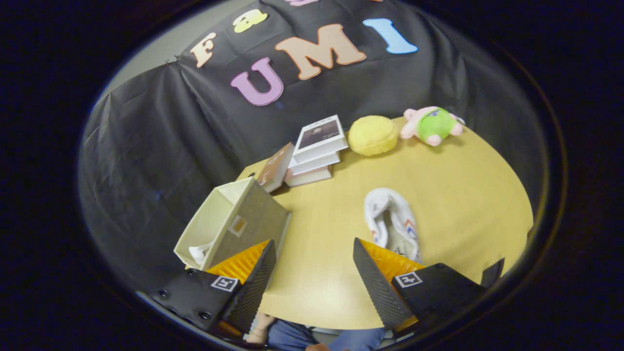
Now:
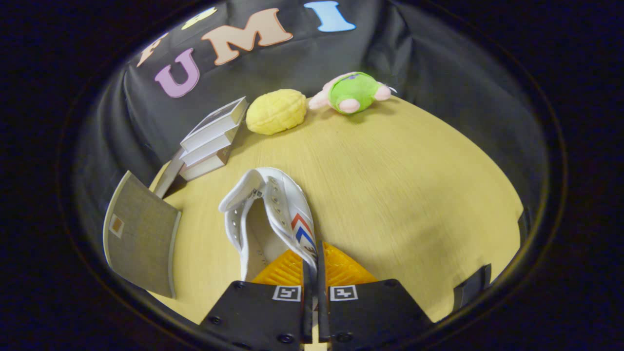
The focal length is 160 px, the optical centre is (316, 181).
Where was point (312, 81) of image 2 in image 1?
[389, 102]
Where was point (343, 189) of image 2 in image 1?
[432, 206]
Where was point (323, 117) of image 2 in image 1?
[410, 144]
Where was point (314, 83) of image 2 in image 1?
[391, 105]
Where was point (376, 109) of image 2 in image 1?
[449, 140]
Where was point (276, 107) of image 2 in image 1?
[379, 136]
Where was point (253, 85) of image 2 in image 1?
[335, 101]
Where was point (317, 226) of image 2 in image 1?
[417, 226]
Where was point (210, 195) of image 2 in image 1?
[322, 202]
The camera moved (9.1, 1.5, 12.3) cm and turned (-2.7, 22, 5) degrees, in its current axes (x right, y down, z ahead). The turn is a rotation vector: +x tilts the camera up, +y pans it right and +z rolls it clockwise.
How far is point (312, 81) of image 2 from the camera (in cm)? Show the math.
In image 1: (389, 102)
Lens distortion: too large to triangulate
Estimated depth ≈ 62.9 cm
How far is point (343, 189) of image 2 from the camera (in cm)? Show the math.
In image 1: (432, 206)
Lens distortion: too large to triangulate
Estimated depth ≈ 21.9 cm
